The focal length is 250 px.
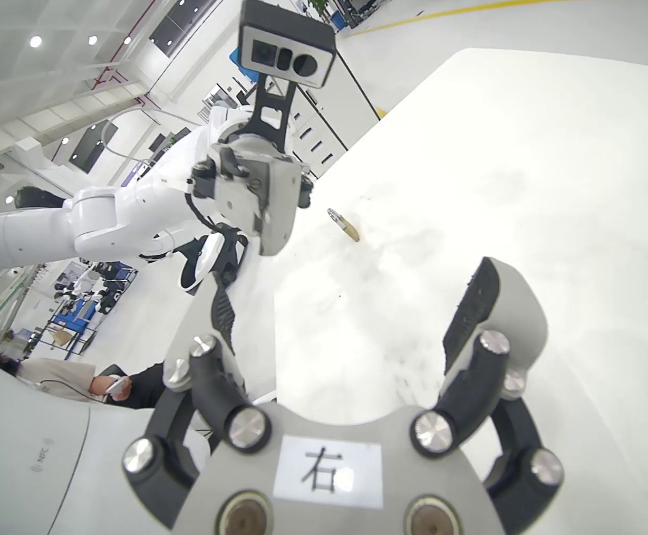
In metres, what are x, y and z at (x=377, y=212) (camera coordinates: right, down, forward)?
(0.088, -0.087, 0.400)

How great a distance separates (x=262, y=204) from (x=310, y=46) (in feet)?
0.38

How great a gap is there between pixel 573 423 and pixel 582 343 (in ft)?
0.18

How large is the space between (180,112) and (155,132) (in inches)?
26.66

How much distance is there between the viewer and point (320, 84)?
7.38 inches

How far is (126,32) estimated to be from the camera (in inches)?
163.35

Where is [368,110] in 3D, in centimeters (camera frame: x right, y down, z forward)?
(42.0, -143.9, 224.0)

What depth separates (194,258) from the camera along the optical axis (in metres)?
2.06

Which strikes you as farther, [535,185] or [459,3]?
[459,3]

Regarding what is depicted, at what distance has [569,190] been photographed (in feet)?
0.72

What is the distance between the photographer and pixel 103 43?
395.3 cm

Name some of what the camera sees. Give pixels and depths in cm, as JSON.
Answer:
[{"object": "padlock", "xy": [343, 223], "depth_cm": 39.4}]

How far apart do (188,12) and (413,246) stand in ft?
22.23

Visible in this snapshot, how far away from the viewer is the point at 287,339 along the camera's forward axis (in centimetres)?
40.0

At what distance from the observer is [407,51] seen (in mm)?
2712

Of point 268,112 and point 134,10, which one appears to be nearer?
point 268,112

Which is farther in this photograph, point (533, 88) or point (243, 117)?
point (533, 88)

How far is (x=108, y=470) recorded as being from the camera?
1.042 feet
